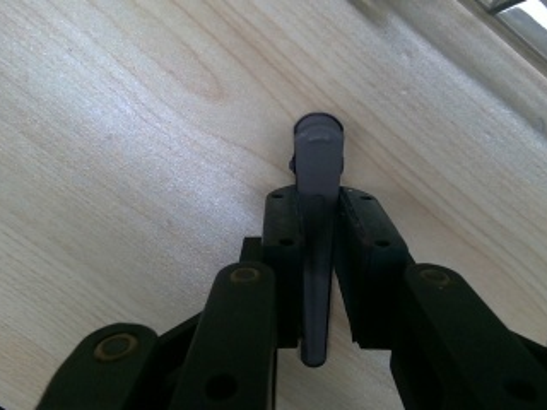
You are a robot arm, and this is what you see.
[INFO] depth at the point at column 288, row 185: 4.1 inches
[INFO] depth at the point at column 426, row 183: 4.1 inches
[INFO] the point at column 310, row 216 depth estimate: 3.5 inches
